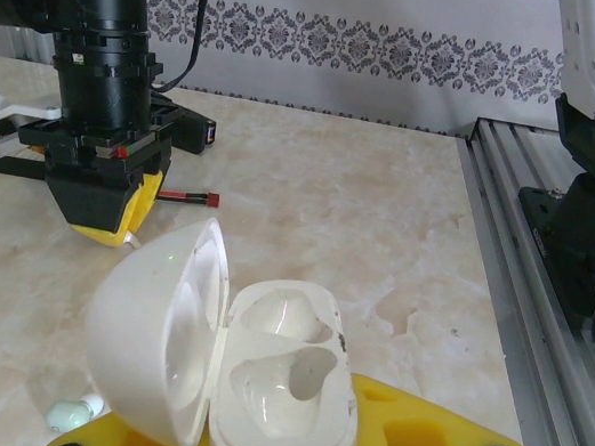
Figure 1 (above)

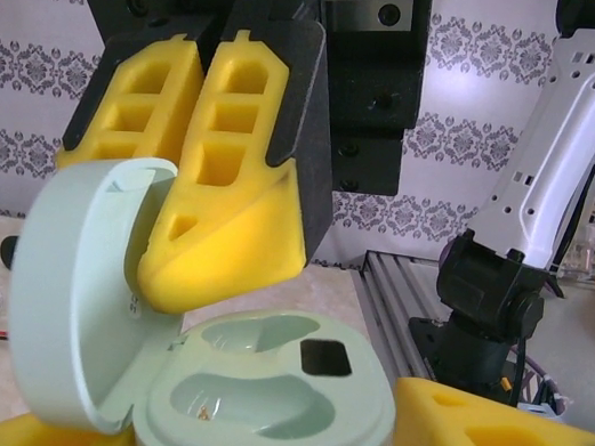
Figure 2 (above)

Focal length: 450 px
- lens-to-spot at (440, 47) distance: 66 centimetres.
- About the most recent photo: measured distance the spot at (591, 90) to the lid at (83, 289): 42 centimetres.
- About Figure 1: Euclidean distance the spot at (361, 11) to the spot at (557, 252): 41 centimetres.
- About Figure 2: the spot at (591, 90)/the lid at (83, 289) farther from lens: The spot at (591, 90).
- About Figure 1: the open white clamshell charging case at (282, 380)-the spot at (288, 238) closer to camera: The open white clamshell charging case at (282, 380).
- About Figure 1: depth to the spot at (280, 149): 52 centimetres.
